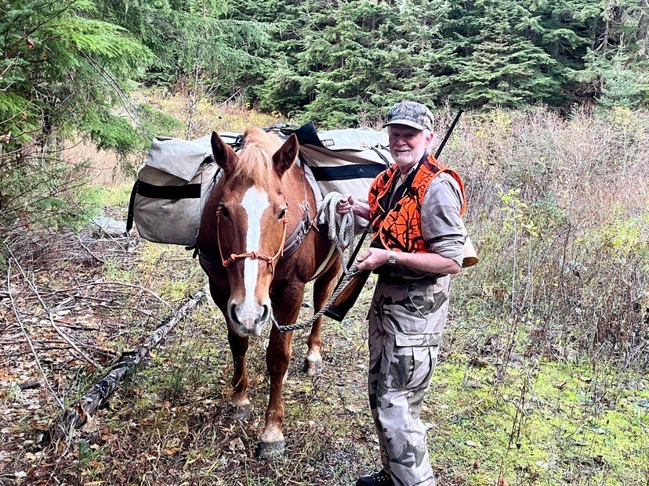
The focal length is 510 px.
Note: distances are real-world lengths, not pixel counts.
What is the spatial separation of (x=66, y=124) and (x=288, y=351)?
14.3 ft

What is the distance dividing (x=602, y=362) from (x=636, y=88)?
14709mm

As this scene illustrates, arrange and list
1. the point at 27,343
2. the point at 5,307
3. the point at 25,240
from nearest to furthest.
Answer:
1. the point at 27,343
2. the point at 5,307
3. the point at 25,240

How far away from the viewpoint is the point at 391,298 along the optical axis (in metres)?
2.90

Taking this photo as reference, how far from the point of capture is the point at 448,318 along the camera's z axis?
6054 mm

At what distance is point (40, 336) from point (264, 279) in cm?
306

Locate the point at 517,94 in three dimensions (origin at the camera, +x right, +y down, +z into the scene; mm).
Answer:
(8136, -6325, 21189)

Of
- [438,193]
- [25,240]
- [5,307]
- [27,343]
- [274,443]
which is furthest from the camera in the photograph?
[25,240]

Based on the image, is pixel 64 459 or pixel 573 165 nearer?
pixel 64 459

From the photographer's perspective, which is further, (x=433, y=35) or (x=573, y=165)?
(x=433, y=35)

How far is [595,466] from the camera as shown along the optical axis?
3.65 m

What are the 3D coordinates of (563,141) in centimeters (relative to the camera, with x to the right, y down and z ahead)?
(515, -223, 1099)

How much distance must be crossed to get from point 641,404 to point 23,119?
602cm

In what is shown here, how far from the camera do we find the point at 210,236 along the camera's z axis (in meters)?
3.55

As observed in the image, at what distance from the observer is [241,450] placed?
11.9ft

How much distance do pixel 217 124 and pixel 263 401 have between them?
17.1 metres

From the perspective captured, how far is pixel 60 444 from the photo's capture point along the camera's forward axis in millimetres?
3205

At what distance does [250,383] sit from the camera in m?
4.47

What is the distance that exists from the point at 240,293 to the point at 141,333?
271cm

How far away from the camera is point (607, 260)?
20.7 feet

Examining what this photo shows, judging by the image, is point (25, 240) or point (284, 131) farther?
point (25, 240)

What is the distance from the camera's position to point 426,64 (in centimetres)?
2152

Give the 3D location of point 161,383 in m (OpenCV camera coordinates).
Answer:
(-1.35, 1.15, 4.28)
